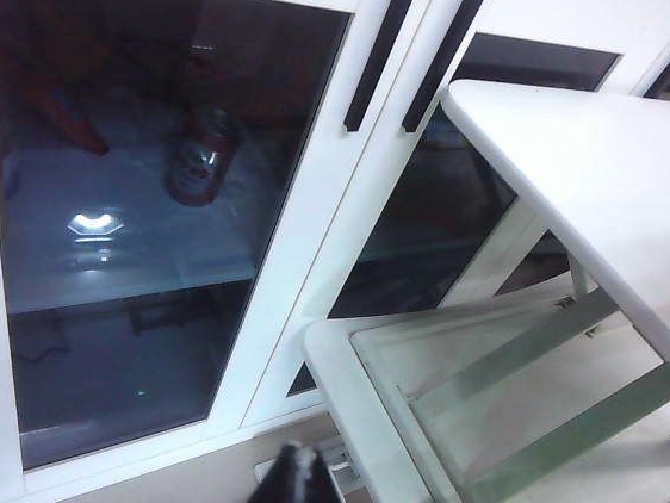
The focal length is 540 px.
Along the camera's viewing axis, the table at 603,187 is 47 centimeters out.
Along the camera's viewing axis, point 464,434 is 69 centimeters out.
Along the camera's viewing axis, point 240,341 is 75 centimeters out.
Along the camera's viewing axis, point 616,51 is 63 centimeters out.
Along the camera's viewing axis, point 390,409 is 70 centimeters out.
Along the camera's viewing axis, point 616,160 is 52 centimeters out.
